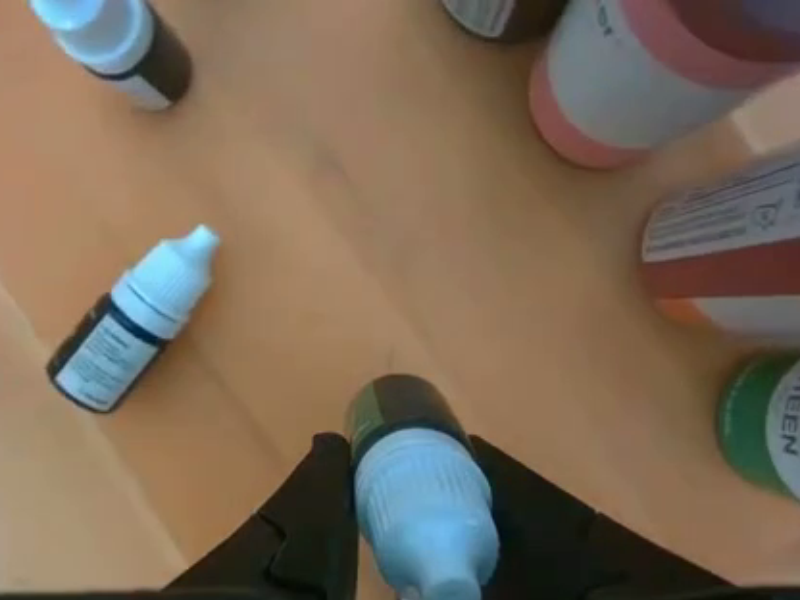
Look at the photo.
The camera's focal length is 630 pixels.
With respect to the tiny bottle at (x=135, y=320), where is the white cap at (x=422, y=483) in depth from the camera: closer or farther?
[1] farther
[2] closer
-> 2
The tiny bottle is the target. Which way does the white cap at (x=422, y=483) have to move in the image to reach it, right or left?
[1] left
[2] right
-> 1
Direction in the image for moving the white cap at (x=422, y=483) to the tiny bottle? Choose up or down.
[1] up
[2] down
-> 1
